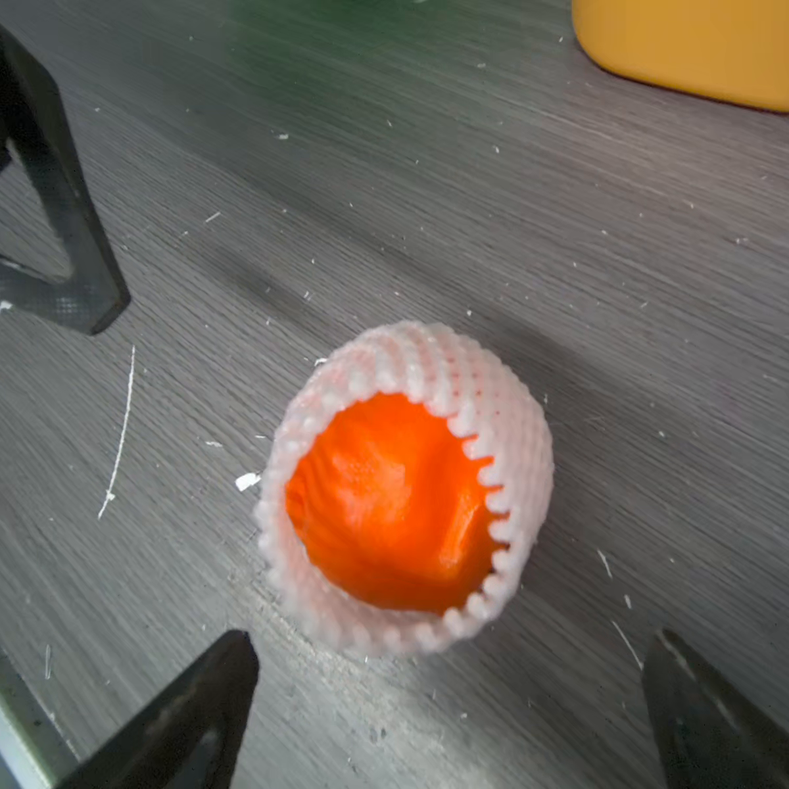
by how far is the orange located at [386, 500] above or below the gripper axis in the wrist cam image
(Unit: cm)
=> up 2 centimetres
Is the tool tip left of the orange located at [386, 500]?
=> no
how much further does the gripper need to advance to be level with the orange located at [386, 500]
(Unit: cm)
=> about 2 centimetres
